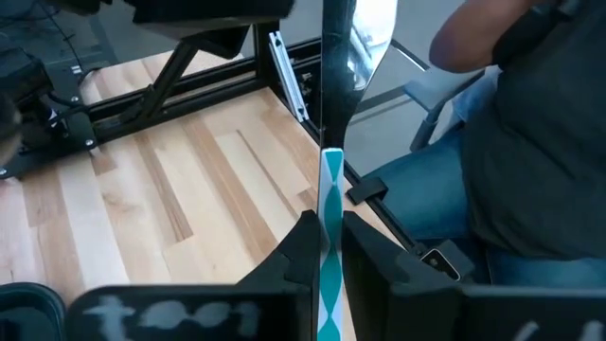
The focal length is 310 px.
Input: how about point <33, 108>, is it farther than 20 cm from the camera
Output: yes
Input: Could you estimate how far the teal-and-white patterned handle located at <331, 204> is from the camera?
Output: From the lens, the teal-and-white patterned handle located at <331, 204> is about 9.5 cm away.
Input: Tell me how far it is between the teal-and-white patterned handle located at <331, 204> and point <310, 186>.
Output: Measured in 3D, the distance from the teal-and-white patterned handle located at <331, 204> to point <310, 186> is 36.9 cm.
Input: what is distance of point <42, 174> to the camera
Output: Point <42, 174> appears at a camera distance of 43.5 cm.
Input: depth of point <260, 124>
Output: In this image, the depth of point <260, 124> is roughly 52.9 cm.
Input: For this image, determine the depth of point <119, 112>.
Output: In this image, the depth of point <119, 112> is roughly 50.5 cm.
